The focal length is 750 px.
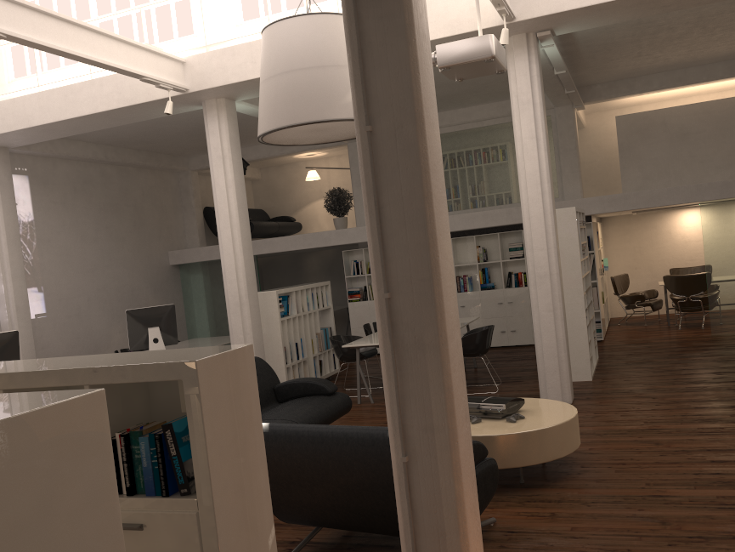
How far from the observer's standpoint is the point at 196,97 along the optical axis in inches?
453

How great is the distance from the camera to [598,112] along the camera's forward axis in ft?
64.6

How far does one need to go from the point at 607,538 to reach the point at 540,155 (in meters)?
5.81

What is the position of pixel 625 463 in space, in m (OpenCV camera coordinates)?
(2.54, 1.84, 7.44)

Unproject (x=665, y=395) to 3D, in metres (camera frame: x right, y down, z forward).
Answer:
(4.00, 1.61, 10.17)

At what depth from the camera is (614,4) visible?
9319 millimetres

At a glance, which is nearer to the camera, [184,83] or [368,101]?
[368,101]

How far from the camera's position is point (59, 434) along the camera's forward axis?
2565 millimetres

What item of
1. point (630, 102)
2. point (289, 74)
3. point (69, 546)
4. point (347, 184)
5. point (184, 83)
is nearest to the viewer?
point (69, 546)

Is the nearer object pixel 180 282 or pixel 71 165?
pixel 71 165

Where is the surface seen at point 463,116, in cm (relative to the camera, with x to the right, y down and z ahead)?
(213, -353, 1690)

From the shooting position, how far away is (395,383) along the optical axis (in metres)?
4.31

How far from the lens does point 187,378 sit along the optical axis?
11.2 ft

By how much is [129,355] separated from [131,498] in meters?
0.76

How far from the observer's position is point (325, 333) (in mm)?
14310

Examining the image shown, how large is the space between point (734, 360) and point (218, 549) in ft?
35.9

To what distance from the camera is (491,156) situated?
55.5 ft

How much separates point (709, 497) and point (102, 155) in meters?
13.8

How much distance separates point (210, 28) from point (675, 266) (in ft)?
43.0

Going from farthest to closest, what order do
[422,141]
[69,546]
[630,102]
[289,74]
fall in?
[630,102]
[289,74]
[422,141]
[69,546]

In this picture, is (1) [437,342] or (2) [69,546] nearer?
(2) [69,546]

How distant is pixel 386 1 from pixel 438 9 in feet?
19.4

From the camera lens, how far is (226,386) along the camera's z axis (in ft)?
11.9
